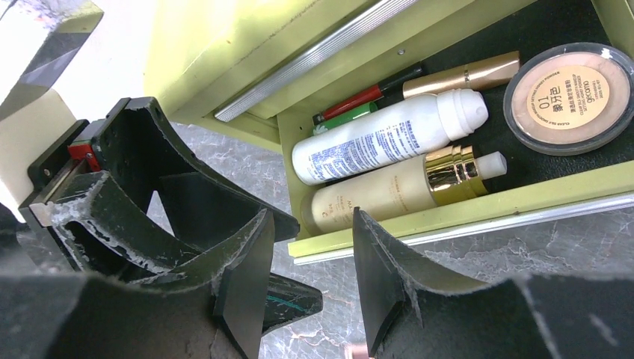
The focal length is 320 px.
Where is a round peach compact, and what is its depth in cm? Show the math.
Position in the image: (569, 96)
Opposite edges: (568, 44), (568, 155)
Apparent size = 155 − 44 = 111 px
True size ≈ 6.4 cm
Depth = focal length × true size / apparent size = 320 × 6.4 / 111 = 18.5 cm
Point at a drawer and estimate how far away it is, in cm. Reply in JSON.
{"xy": [450, 34], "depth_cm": 24.1}
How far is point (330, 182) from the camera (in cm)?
30.3
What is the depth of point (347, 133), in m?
0.26
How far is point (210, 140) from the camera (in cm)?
50.4
